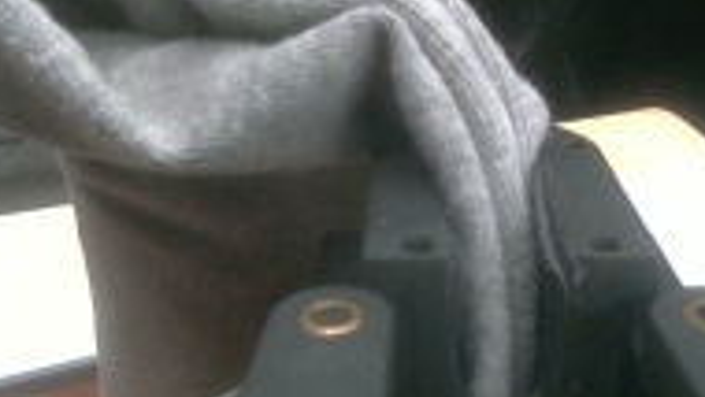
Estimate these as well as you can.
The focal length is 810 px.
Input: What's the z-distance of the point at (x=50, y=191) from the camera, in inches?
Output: 59.0 inches, roughly.
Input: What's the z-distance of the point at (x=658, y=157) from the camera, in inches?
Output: 30.7 inches, roughly.
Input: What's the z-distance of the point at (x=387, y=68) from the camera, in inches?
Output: 3.7 inches, roughly.
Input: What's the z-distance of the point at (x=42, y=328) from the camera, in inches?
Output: 18.1 inches, roughly.
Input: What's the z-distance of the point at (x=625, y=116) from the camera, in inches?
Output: 32.6 inches, roughly.
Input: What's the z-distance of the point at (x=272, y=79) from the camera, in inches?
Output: 3.7 inches, roughly.
